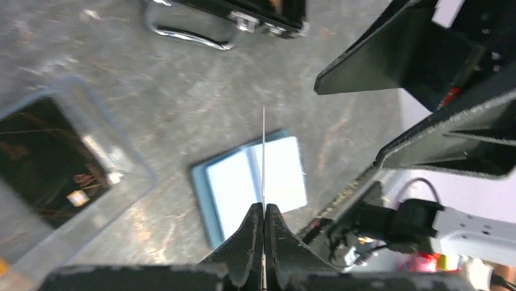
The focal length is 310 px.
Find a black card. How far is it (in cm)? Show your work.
Location: (31, 146)
Edges: (7, 116), (77, 212)
Size in the image = √((77 − 7)² + (212 − 116)²) = 119 px
Physical size ≈ 8.4 cm
Distance = focal length × physical size / size in the image = 310 × 8.4 / 119 = 21.9 cm
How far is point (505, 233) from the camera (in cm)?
41.2
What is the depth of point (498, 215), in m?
0.70
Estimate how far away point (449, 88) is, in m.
0.20
